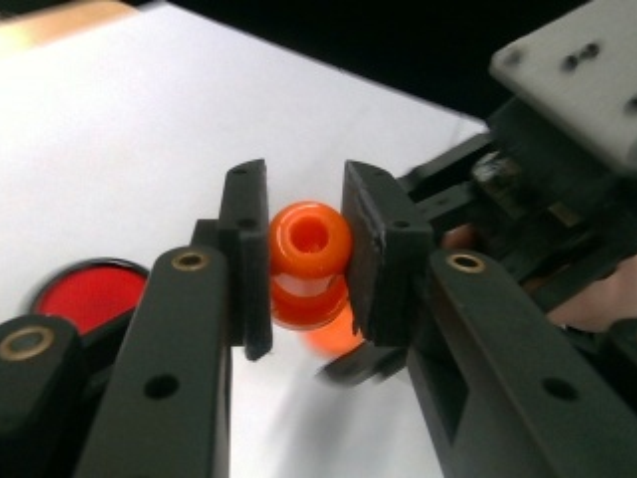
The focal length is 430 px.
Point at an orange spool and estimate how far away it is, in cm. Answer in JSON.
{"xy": [307, 232], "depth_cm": 10.3}
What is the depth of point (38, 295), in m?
0.207
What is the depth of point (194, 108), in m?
0.377
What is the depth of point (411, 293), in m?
0.083
